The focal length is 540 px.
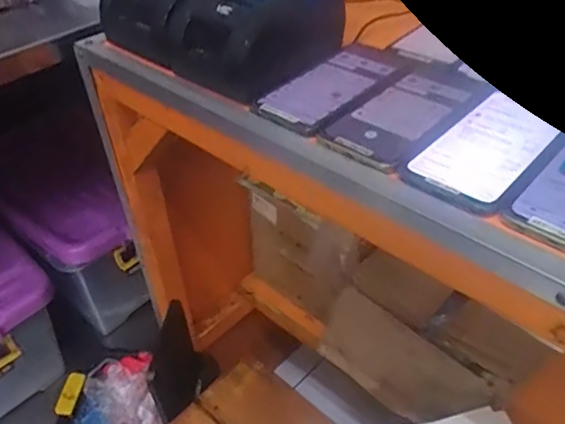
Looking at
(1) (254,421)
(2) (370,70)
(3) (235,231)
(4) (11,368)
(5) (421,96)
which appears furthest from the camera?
(3) (235,231)

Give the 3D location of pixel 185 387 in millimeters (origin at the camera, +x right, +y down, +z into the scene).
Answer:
(-153, 277, 860)

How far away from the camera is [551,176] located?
15.93 inches

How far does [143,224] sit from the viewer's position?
2.653 feet

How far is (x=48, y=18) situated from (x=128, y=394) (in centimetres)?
59.9

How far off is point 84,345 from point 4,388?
0.535 feet

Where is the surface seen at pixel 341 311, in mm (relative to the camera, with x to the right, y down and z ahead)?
(91, 154, 846)

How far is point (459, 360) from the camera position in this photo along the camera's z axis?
74.7 cm

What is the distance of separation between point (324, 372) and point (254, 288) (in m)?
0.322

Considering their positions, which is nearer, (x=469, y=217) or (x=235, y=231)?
(x=469, y=217)

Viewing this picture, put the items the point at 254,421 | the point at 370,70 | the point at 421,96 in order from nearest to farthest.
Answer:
the point at 421,96, the point at 370,70, the point at 254,421

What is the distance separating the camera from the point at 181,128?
584 millimetres

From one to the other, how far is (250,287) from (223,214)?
16.5 centimetres

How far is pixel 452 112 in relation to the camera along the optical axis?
0.475 metres

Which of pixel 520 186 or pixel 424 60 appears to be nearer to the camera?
pixel 520 186

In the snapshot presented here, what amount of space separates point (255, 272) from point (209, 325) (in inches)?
5.18

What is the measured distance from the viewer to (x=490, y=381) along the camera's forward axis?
72.8cm

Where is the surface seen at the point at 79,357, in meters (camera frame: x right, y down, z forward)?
(-0.425, 0.305, 1.138)

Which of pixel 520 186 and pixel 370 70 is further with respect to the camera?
pixel 370 70

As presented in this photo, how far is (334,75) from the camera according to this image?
1.765ft

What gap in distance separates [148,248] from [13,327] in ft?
1.130

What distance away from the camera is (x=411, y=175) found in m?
0.414

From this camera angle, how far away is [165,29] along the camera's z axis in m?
0.553
